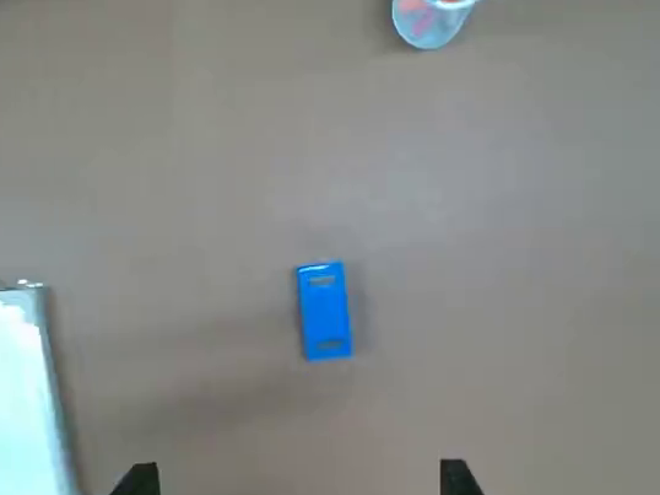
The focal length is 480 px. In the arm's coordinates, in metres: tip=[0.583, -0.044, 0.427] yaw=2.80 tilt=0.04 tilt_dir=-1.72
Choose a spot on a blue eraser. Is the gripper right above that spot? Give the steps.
Blue eraser: pixel (326, 338)
Where the gripper would land: (327, 320)
Error right in the image ~ 0.000 m
Error up in the image ~ -0.020 m
Image right, in the arm's axes = (cos(yaw), sin(yaw)) = (cos(2.80), sin(2.80)) = (-0.942, 0.335)
Image up, in the arm's axes = (-sin(yaw), cos(yaw)) = (-0.335, -0.942)
Move = error right * image right + error up * image up = 0.000 * (-0.942, 0.335) + (-0.020) * (-0.335, -0.942) = (0.007, 0.019) m
Target = tip + move = (0.583, -0.044) + (0.007, 0.019) = (0.590, -0.025) m
Distance to move = sqrt(0.007**2 + 0.019**2) = 0.02025 m
Lined up (within 0.02 m)? 0.02025 >= 0.02, so no
